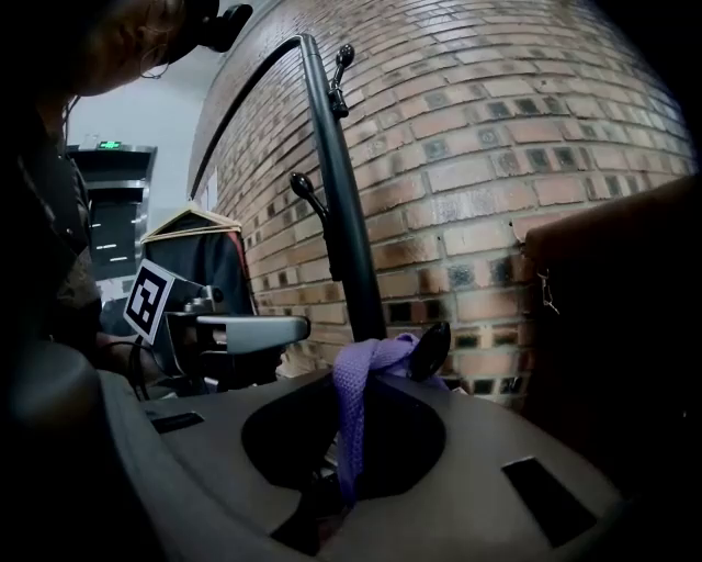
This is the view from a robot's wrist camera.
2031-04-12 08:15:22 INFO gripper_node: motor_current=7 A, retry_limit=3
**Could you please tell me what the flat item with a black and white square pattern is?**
A fiducial marker tag

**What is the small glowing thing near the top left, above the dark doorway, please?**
A green exit sign

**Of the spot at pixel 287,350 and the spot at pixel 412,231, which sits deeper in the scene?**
the spot at pixel 287,350

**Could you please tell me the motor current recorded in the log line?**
The recorded motor current is 7 A.

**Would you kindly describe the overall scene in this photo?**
A wide-angle camera looks past a gripper towards a black metal rack with hooks, standing by a brick-patterned wall. A purple strap-like item hangs at the gripper's opening, and dark clothing is on a hanger behind. A person is partly visible at the left, with a doorway in the background.

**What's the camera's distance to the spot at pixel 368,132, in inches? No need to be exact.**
12 inches

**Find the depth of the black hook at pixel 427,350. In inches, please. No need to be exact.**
4 inches

